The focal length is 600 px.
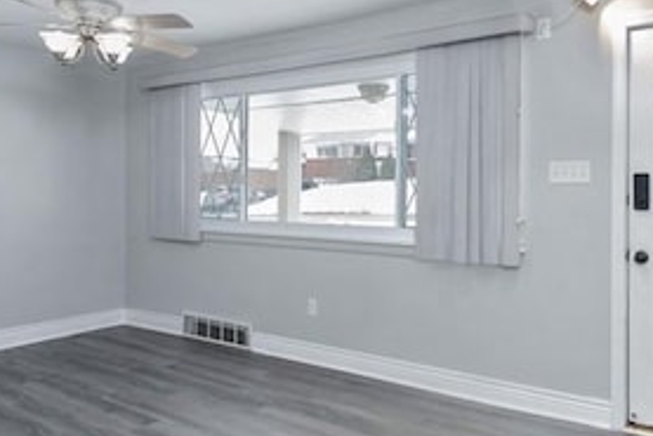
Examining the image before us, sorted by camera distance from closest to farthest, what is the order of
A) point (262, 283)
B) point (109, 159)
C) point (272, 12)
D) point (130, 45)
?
point (130, 45) → point (272, 12) → point (262, 283) → point (109, 159)

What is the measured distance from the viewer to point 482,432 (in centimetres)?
321

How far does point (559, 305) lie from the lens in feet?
11.0

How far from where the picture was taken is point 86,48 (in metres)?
3.36

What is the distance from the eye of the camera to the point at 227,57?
4852mm

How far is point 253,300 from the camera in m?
4.81

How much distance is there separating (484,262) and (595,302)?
64 centimetres

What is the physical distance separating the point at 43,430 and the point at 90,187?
2.67m

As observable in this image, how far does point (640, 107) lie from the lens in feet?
10.2

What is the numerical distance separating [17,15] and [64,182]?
1669mm

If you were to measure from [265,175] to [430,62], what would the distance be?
5.89 ft

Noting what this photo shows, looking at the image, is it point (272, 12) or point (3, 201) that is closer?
point (272, 12)

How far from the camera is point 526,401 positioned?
137 inches

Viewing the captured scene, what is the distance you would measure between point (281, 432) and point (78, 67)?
3.80 meters

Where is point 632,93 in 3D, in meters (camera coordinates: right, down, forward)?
(1.64, -0.67, 3.14)

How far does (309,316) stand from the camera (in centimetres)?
448

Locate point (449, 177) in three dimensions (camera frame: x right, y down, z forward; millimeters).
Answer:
(765, -257, 3710)

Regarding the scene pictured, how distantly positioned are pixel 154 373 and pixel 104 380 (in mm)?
320

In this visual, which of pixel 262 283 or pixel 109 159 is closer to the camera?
pixel 262 283

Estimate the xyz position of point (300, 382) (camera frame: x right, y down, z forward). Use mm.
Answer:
(-166, 1078, 4042)

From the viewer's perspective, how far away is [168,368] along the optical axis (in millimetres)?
4361

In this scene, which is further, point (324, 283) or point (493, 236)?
point (324, 283)

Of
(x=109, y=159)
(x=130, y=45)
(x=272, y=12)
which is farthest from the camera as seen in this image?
(x=109, y=159)
